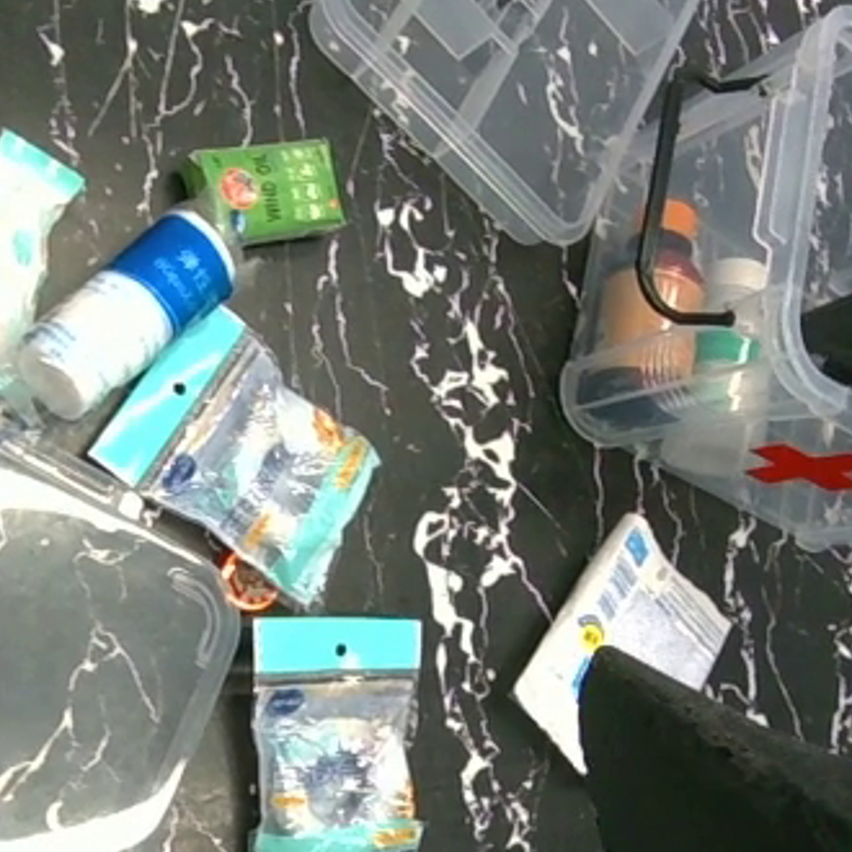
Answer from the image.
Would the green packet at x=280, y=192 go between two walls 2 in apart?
yep
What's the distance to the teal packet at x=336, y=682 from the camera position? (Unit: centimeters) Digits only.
37.9
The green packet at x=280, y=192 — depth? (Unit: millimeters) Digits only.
375
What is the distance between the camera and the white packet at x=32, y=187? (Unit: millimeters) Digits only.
341
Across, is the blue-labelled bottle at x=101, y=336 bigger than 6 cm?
nope
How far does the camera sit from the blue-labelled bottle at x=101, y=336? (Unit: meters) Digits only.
0.320
